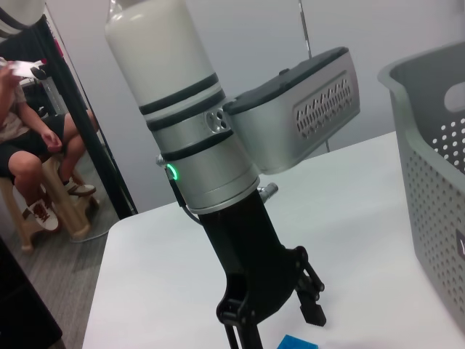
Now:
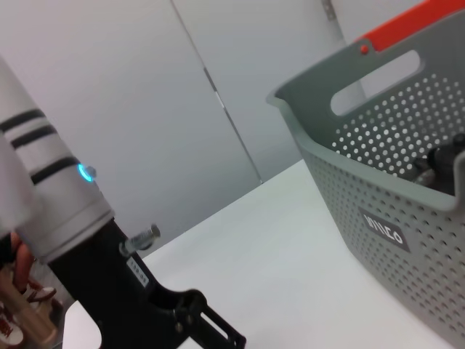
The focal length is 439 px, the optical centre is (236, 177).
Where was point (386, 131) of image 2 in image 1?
out of view
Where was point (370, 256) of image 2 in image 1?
[446, 278]
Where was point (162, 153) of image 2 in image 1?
[233, 94]
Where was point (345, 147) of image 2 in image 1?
[445, 147]
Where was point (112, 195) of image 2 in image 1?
hidden
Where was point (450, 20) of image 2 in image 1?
out of view
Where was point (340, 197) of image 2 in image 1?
[434, 209]
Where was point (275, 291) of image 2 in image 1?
[324, 275]
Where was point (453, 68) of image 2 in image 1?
out of view
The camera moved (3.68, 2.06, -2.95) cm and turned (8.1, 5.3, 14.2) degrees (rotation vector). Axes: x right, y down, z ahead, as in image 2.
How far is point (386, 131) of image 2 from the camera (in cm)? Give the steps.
Same point in image 1: out of view, so can't triangulate
Depth ≈ 48.4 cm
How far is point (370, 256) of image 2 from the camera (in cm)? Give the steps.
Same point in image 1: (446, 278)
Lens distortion: small
With the camera's turn undone = (446, 278) rotated by (-8.1, -5.3, -14.2) degrees = (430, 289)
Disparity in x = 430 − 370 = 60 px
Pixels from centre = 430 − 236 = 194 px
Depth = (focal length × move right − pixels from centre × move ahead) / disparity = (439 × 3.68 − 194 × (-2.95)) / 60 = (1615.52 − (-572.3)) / 60 = 2187.82 / 60 = 36.5 cm
